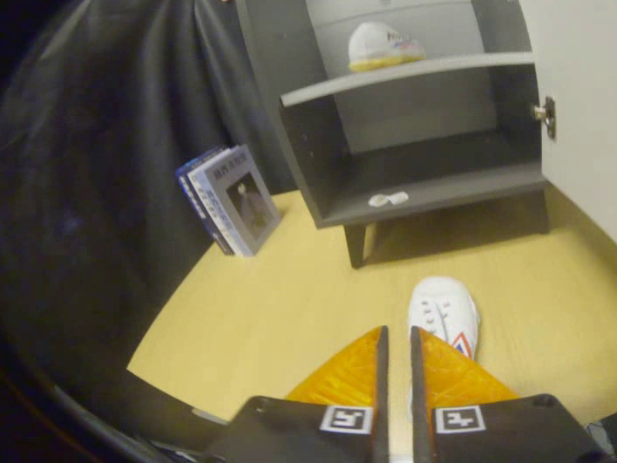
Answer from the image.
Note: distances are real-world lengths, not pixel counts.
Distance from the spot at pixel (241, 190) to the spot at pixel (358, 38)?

Approx. 45.7 centimetres

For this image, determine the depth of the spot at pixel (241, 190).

Approx. 64.6 centimetres

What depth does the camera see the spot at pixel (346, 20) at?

Approx. 42.8 centimetres

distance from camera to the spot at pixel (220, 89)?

Approx. 80.0 centimetres

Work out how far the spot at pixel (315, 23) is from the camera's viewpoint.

Approx. 44.7 centimetres

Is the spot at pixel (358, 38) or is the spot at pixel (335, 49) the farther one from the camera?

The spot at pixel (335, 49)

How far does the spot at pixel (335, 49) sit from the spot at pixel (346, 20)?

Approx. 7.8 centimetres

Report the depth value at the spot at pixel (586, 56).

Approx. 11.6 centimetres

